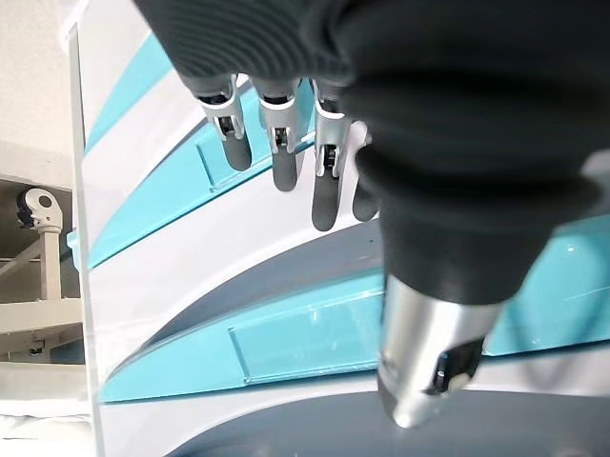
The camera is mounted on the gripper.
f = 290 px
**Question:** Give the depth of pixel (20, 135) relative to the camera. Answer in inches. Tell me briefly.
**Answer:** The camera is separated from pixel (20, 135) by 30.9 inches.

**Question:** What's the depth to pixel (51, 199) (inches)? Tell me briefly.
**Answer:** The camera is separated from pixel (51, 199) by 40.3 inches.

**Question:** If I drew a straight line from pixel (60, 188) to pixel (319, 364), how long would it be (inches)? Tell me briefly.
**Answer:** Pixel (60, 188) and pixel (319, 364) are 48.7 inches apart.

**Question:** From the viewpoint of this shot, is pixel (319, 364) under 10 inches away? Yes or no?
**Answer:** Yes.

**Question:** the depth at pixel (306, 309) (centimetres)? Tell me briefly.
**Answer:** In this image, the depth of pixel (306, 309) is roughly 15.7 centimetres.

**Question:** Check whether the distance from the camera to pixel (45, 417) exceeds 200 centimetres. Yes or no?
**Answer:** No.

